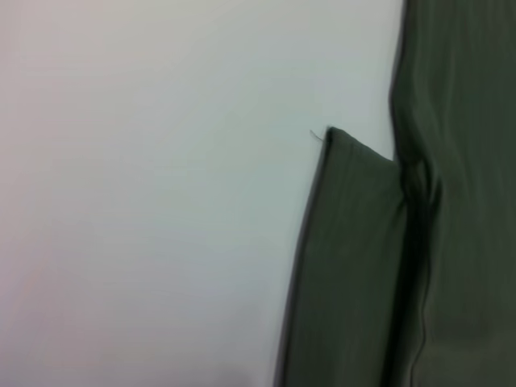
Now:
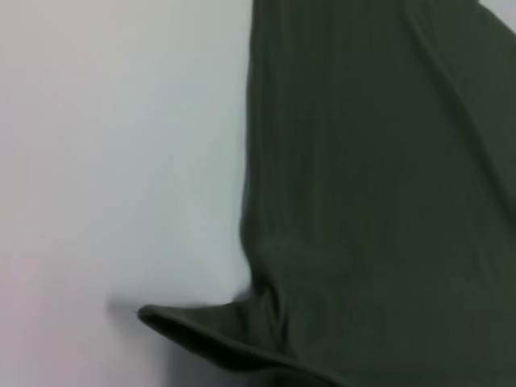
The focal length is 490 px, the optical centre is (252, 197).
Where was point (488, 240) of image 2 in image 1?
out of view
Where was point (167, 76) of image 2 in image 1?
out of view
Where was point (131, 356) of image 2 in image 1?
[301, 169]
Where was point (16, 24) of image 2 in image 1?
out of view
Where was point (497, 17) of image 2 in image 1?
out of view
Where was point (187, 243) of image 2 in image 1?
[357, 85]
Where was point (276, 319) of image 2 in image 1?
[426, 191]
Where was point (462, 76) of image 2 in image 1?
out of view
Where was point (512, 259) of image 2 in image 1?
out of view
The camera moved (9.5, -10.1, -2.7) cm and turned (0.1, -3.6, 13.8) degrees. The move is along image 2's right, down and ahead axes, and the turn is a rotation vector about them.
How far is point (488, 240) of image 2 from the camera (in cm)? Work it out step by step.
In image 1: out of view, so can't triangulate
Depth ≈ 50.4 cm
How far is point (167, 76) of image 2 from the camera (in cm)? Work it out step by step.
In image 1: out of view, so can't triangulate
Depth ≈ 31.0 cm
